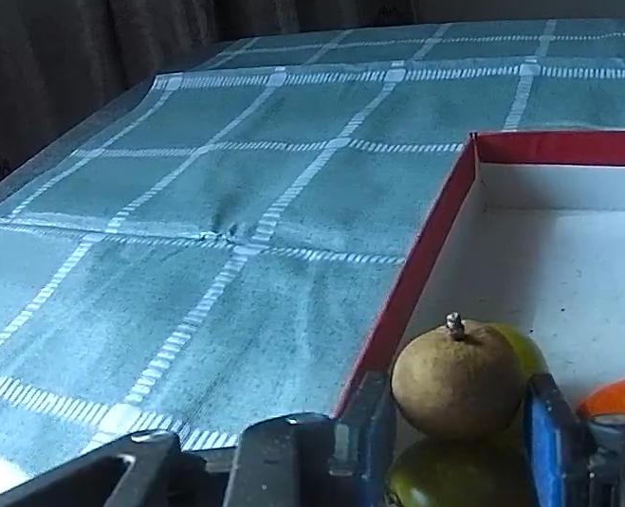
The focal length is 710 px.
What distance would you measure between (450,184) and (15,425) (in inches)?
7.33

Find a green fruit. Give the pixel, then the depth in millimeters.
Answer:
(458, 492), 139 millimeters

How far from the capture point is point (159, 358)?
258mm

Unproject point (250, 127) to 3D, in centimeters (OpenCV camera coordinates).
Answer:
(-4.1, -7.9, 44.6)

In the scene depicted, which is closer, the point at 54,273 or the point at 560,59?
the point at 54,273

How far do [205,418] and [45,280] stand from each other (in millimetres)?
144

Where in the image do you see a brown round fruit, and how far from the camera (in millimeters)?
(458,394), 142 millimeters

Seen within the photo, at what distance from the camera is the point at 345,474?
10.0 cm

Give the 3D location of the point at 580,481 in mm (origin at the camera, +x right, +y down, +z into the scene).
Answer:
(37, 33, 91)

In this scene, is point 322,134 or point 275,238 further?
point 322,134

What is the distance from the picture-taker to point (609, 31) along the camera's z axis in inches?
19.54

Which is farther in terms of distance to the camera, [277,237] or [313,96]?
[313,96]

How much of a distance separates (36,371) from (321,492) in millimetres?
200

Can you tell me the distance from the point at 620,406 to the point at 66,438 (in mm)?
178

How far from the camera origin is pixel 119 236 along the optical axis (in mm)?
350

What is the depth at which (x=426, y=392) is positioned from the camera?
14.5 centimetres

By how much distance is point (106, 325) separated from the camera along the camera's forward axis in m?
0.28

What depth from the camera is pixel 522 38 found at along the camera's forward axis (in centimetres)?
51.5

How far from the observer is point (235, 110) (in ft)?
1.58
